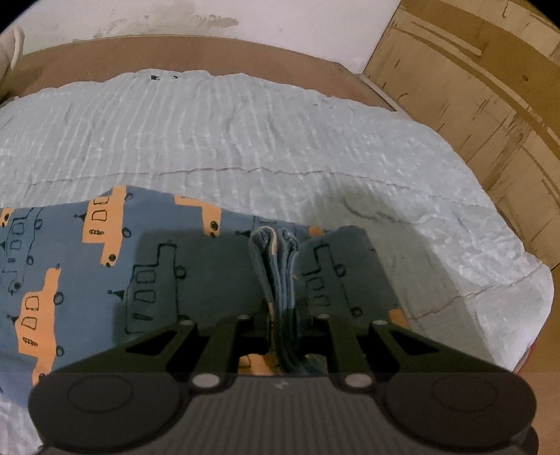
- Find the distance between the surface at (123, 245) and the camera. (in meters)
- Around 0.181 meters.
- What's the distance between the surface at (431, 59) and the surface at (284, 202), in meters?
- Around 1.083 meters.
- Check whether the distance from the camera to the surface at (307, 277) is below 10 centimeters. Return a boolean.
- False
